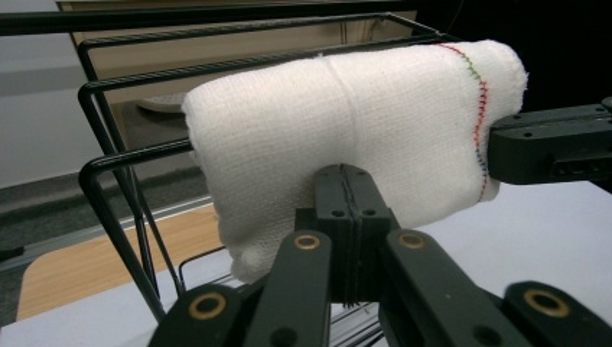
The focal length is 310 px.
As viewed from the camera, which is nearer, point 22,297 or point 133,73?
point 22,297

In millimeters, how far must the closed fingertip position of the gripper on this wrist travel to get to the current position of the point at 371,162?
19

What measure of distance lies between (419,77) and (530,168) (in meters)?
0.056

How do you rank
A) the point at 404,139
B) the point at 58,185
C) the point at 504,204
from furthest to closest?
the point at 58,185 > the point at 504,204 > the point at 404,139

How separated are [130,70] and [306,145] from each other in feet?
4.215

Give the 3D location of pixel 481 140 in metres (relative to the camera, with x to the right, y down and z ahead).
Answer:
(0.080, -0.015, 0.142)

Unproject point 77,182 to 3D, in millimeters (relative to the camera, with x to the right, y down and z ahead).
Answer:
(-931, 37, 1262)

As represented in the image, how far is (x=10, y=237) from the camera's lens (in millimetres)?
1072

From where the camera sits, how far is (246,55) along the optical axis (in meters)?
1.338

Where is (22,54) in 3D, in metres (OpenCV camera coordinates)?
(-0.867, -0.364, 0.950)

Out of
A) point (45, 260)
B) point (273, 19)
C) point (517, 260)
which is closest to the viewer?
point (45, 260)

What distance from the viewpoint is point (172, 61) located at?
121.0 cm

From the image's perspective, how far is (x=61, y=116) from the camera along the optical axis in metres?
1.097

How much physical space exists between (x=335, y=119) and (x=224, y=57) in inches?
51.92

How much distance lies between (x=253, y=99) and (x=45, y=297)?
380mm

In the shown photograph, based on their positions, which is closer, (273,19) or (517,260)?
(517,260)

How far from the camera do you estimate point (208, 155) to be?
10.6 cm

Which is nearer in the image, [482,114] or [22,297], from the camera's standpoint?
[482,114]

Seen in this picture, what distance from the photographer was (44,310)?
0.322 m

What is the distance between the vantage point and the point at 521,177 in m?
0.124

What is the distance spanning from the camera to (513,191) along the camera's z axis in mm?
500

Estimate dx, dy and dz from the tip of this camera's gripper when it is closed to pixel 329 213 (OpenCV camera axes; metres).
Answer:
(-0.004, 0.002, -0.036)

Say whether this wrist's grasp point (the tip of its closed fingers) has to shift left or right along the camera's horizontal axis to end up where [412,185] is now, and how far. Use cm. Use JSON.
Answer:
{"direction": "right", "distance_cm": 3.5}

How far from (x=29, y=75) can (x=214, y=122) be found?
126.0 centimetres

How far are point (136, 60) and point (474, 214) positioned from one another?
1206mm

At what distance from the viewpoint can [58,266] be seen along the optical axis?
1.189 ft

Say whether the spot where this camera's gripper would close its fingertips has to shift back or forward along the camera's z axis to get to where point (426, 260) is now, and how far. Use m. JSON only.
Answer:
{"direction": "back", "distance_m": 0.054}
